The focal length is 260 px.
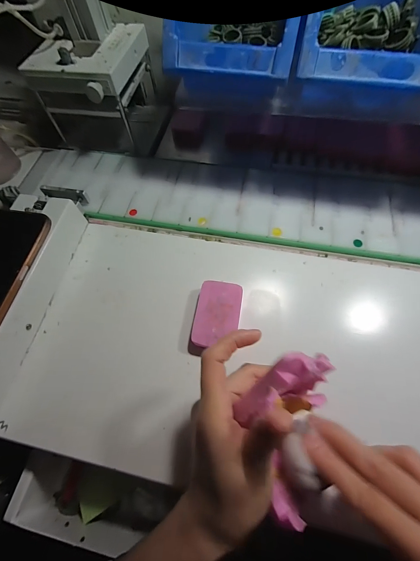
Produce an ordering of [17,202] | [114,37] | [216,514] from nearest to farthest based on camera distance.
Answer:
[216,514] < [17,202] < [114,37]

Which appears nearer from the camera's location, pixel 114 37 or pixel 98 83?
pixel 98 83

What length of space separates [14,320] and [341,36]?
0.43m

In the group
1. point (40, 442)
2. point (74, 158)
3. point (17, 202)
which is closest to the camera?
point (40, 442)

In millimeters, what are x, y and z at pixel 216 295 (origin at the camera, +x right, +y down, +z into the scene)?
(7, 16, 277)

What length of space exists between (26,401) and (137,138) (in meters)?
0.38

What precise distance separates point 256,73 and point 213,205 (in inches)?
5.72

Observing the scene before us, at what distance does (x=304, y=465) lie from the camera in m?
0.17

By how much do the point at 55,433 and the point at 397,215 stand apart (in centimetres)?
45.9

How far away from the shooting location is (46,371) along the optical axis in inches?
10.87

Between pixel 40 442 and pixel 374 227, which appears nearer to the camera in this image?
pixel 40 442

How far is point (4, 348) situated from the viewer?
0.25 metres

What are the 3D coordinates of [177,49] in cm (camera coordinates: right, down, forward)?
(-3.1, -22.1, 24.6)

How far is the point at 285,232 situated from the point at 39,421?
0.34 m

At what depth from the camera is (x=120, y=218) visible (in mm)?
349

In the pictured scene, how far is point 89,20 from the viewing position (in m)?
0.32

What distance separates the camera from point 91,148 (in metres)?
0.41

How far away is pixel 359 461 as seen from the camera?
0.16 m

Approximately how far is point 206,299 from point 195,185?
0.18 meters

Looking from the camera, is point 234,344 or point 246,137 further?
point 246,137

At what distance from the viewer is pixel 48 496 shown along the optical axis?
0.980 ft

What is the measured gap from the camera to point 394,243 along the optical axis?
0.31 m

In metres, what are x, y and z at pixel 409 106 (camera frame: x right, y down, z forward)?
(0.197, -0.171, 0.253)
